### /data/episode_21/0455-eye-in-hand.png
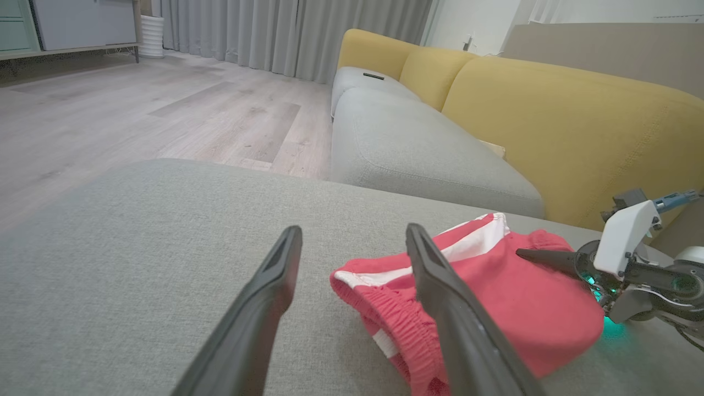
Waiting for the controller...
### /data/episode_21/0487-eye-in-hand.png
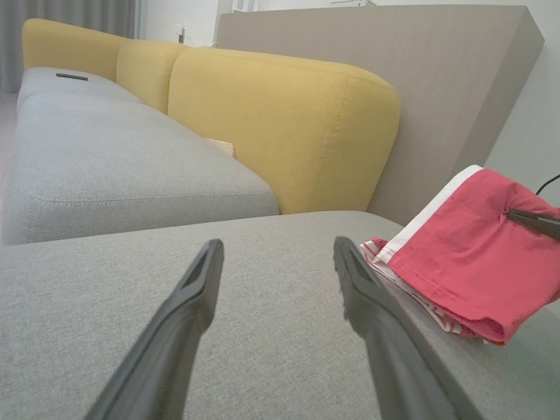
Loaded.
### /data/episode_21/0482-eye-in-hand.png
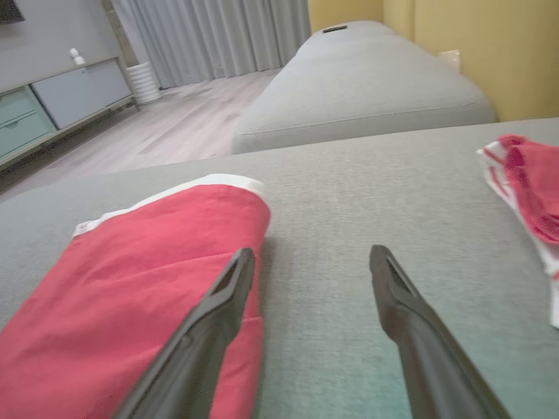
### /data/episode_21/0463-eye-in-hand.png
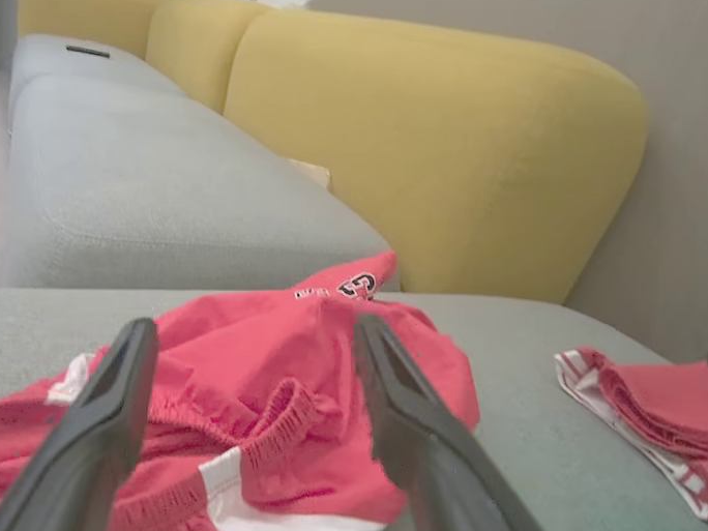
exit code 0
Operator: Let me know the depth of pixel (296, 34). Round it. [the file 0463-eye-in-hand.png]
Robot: 129cm
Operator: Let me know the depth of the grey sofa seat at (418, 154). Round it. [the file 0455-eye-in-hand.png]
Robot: 70cm
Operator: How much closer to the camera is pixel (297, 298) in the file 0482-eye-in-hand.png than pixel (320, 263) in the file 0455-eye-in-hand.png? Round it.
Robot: 9cm
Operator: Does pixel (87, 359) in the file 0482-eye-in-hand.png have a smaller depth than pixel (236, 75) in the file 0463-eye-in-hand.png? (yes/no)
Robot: yes
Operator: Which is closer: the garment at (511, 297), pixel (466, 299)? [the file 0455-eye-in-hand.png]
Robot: pixel (466, 299)
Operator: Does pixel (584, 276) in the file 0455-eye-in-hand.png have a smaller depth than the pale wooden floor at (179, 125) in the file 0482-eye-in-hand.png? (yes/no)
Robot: yes
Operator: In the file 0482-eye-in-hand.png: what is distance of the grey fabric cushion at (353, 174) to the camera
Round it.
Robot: 28cm
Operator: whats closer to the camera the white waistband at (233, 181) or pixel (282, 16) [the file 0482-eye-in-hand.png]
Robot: the white waistband at (233, 181)
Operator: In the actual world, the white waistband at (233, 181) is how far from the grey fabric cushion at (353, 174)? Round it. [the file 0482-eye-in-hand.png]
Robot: 13cm
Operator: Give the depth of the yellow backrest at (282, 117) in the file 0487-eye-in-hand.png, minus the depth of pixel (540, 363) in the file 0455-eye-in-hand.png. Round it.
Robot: 62cm
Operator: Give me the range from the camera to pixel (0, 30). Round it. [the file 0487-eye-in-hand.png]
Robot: 240cm
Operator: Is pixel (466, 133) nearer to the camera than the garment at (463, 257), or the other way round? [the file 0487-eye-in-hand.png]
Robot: the garment at (463, 257)
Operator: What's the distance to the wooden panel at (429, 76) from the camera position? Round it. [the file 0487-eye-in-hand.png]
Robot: 80cm
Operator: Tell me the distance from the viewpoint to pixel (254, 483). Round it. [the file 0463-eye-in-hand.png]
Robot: 22cm
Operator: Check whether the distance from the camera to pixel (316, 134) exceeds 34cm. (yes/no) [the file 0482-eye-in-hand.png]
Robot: yes
